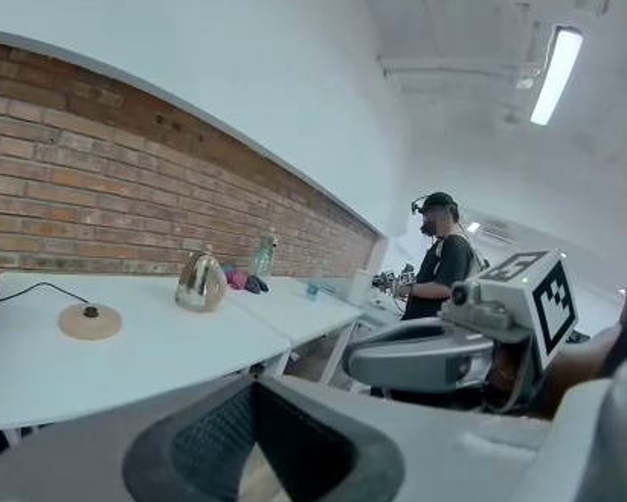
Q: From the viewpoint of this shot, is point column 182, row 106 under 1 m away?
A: yes
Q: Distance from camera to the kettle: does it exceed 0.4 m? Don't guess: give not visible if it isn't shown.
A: yes
